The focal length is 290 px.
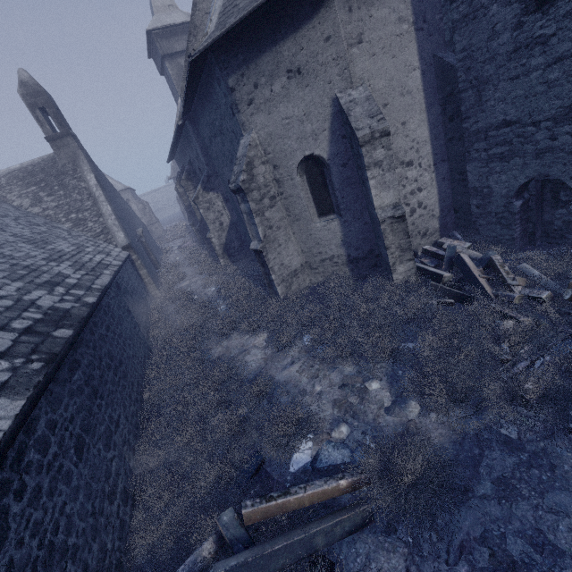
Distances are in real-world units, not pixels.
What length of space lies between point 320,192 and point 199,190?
25.3ft

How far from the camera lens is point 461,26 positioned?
20.3ft

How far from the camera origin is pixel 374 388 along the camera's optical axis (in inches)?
206

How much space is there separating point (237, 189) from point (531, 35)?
690 centimetres

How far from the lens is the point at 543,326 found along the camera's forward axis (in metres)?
4.88

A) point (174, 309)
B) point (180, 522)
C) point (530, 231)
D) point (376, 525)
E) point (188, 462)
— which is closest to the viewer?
point (376, 525)

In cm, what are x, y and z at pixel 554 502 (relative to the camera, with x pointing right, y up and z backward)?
(295, -238, -314)

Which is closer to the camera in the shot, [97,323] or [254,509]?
[254,509]

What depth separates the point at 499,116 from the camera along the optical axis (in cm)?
636

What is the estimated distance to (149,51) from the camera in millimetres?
23578

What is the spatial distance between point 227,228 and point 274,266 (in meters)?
6.78

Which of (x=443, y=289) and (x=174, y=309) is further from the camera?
(x=174, y=309)

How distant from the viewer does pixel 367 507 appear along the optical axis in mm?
3594

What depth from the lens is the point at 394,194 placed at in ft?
22.1

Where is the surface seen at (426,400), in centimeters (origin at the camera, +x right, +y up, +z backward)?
(220, -180, -448)

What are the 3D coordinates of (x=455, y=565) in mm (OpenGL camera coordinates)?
(1773, -2924, -2994)

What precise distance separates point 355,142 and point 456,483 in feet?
21.5

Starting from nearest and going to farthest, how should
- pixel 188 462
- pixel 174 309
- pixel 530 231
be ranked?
pixel 188 462 < pixel 530 231 < pixel 174 309

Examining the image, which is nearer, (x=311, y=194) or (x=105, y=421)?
(x=105, y=421)

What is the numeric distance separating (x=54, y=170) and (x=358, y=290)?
1881 cm

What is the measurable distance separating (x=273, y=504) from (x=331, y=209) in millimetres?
7209

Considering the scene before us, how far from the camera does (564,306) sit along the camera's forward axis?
5.11 metres

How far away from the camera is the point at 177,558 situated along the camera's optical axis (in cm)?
374
